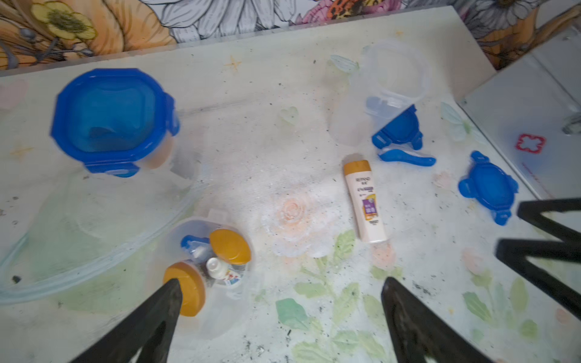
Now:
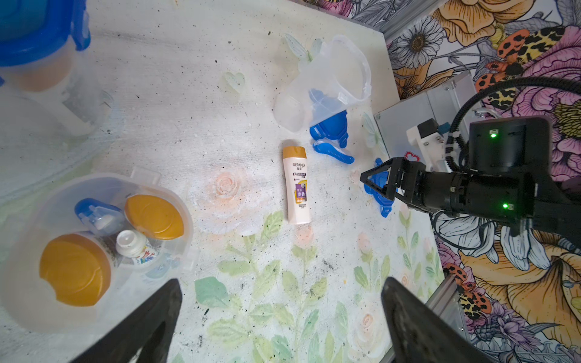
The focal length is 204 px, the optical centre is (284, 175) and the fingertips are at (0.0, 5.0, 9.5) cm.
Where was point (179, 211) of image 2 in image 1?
[245, 240]
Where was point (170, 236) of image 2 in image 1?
[241, 261]
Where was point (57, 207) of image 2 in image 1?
[169, 243]
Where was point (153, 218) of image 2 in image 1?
[227, 247]
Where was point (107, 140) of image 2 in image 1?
[201, 188]
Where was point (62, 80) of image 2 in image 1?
[168, 156]
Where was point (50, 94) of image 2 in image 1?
[163, 166]
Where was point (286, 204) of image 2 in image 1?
[355, 222]
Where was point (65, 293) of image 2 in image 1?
[179, 305]
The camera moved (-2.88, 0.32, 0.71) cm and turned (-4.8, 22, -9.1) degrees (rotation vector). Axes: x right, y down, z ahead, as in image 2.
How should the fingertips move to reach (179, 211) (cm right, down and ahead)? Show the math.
Same point in image 1: (245, 240)
Lens distortion: small
Without the rotation = (245, 240) rotated by (4.8, -22, 9.1) degrees = (144, 216)
Disparity in x = 144 - 179 = -35 px
Pixels from centre = 144 - 284 = -140 px
Depth = (focal length * move right - pixels from centre * move ahead) / disparity = (204 * (-2.88) - (-140) * 0.71) / (-35) = (-587.52 - (-99.4)) / (-35) = -488.12 / (-35) = 13.9 cm
Right of the camera ≈ -7.1 cm
Down from the camera ≈ 2.3 cm
From the fingertips = (right, down, depth) - fingertips = (-7.1, 2.3, 13.9) - (0.0, 5.0, 9.5) = (-7.1, -2.7, 4.4) cm
Is that point where the fingertips would close? no
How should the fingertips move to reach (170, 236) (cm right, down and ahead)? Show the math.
Same point in image 1: (241, 261)
Lens distortion: small
Without the rotation = (241, 261) rotated by (4.8, -22, 9.1) degrees = (135, 240)
Disparity in x = 135 - 170 = -35 px
Pixels from centre = 135 - 284 = -149 px
Depth = (focal length * move right - pixels from centre * move ahead) / disparity = (204 * (-2.88) - (-149) * 0.71) / (-35) = (-587.52 - (-105.79)) / (-35) = -481.73 / (-35) = 13.8 cm
Right of the camera ≈ -7.7 cm
Down from the camera ≈ 3.9 cm
From the fingertips = (right, down, depth) - fingertips = (-7.7, 3.9, 13.8) - (0.0, 5.0, 9.5) = (-7.7, -1.1, 4.3) cm
Is that point where the fingertips would close? no
